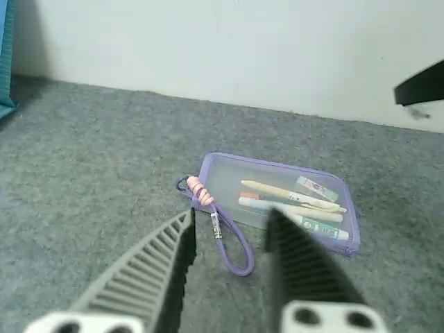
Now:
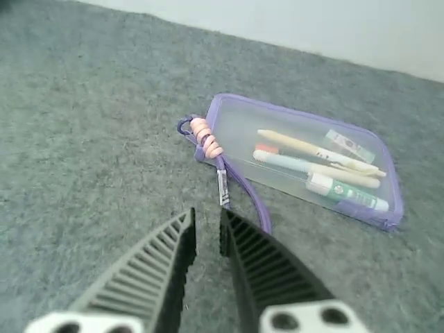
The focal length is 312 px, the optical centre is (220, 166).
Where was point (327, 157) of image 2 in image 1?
[297, 199]
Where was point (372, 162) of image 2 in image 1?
[335, 201]
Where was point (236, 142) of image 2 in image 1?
[224, 191]
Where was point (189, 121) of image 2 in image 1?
[185, 179]
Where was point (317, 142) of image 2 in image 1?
[290, 187]
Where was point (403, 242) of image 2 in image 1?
[364, 265]
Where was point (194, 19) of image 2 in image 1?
[187, 93]
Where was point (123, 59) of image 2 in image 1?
[131, 130]
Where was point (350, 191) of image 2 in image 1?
[317, 225]
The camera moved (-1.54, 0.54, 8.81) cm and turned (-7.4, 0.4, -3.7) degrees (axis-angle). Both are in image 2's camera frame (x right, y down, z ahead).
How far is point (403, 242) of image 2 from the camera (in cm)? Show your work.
Same point in image 1: (364, 265)
Lens distortion: small
Corrected for the turn = (364, 265) rotated by (7.4, -0.4, 3.7) degrees = (351, 231)
Parallax in x = 351 - 403 = -52 px
Pixels from centre = 351 - 220 = 131 px
Depth = (focal length × move right - pixels from centre × move ahead) / parallax = (312 × (-1.54) - 131 × 8.81) / (-52) = (-480.48 - 1154.11) / (-52) = -1634.59 / (-52) = 31.4 cm
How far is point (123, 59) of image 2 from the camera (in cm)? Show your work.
Same point in image 1: (131, 130)
Lens distortion: small
Corrected for the turn = (131, 130) rotated by (7.4, -0.4, 3.7) degrees = (130, 82)
Parallax in y = 82 - 59 = 23 px
Pixels from centre = 82 - 166 = -84 px
Depth = (focal length × move down - pixels from centre × move ahead) / parallax = (312 × 0.54 - (-84) × 8.81) / 23 = (168.48 - (-740.04)) / 23 = 908.52 / 23 = 39.5 cm
